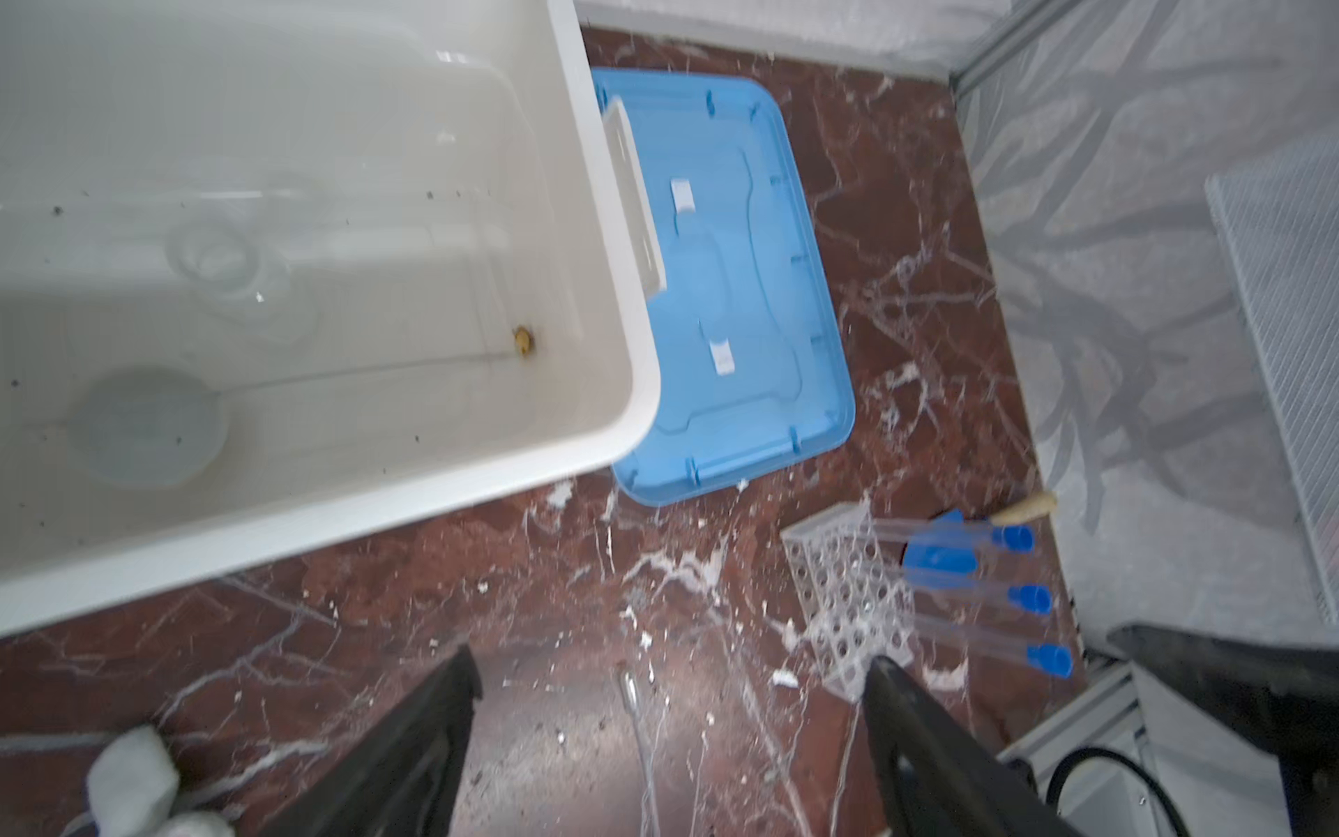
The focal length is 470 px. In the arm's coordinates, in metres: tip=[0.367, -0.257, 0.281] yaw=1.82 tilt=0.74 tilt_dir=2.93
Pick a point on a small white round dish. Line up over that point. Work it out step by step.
Small white round dish: at (148, 427)
Where the gripper would land: (521, 562)
Gap right in the picture ~ -0.208 m
Gap up in the picture ~ 0.078 m
Picture right, in the arm's axes = (cos(yaw), sin(yaw)) = (cos(1.82), sin(1.82)) = (-0.247, 0.969)
Picture up, in the arm's axes = (-sin(yaw), cos(yaw)) = (-0.969, -0.247)
Move = gap right * picture right + gap up * picture up = -0.208 * (-0.247, 0.969) + 0.078 * (-0.969, -0.247) = (-0.024, -0.221) m
New position = tip + move = (0.367, -0.257) + (-0.024, -0.221) = (0.343, -0.478) m
Distance to move = sqrt((-0.024)**2 + (-0.221)**2) = 0.222 m
Lined up before moving (within 0.02 m)? 0.222 >= 0.02, so no
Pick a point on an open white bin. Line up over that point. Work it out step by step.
Open white bin: at (607, 239)
Where the gripper would land: (521, 562)
Gap right in the picture ~ 0.010 m
Gap up in the picture ~ 0.142 m
Picture right, in the arm's axes = (cos(yaw), sin(yaw)) = (cos(1.82), sin(1.82)) = (-0.247, 0.969)
Picture up, in the arm's axes = (-sin(yaw), cos(yaw)) = (-0.969, -0.247)
Move = gap right * picture right + gap up * picture up = 0.010 * (-0.247, 0.969) + 0.142 * (-0.969, -0.247) = (-0.140, -0.025) m
New position = tip + move = (0.367, -0.257) + (-0.140, -0.025) = (0.227, -0.282) m
Distance to move = sqrt((-0.140)**2 + (-0.025)**2) = 0.142 m
Lined up before moving (within 0.02 m)? 0.142 >= 0.02, so no
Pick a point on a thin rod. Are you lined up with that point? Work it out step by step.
Thin rod: at (364, 370)
Where the gripper would land: (521, 562)
Gap right in the picture ~ -0.108 m
Gap up in the picture ~ 0.120 m
Picture right, in the arm's axes = (cos(yaw), sin(yaw)) = (cos(1.82), sin(1.82)) = (-0.247, 0.969)
Picture up, in the arm's axes = (-sin(yaw), cos(yaw)) = (-0.969, -0.247)
Move = gap right * picture right + gap up * picture up = -0.108 * (-0.247, 0.969) + 0.120 * (-0.969, -0.247) = (-0.090, -0.134) m
New position = tip + move = (0.367, -0.257) + (-0.090, -0.134) = (0.277, -0.391) m
Distance to move = sqrt((-0.090)**2 + (-0.134)**2) = 0.161 m
Lined up (within 0.02 m)? 0.161 >= 0.02, so no
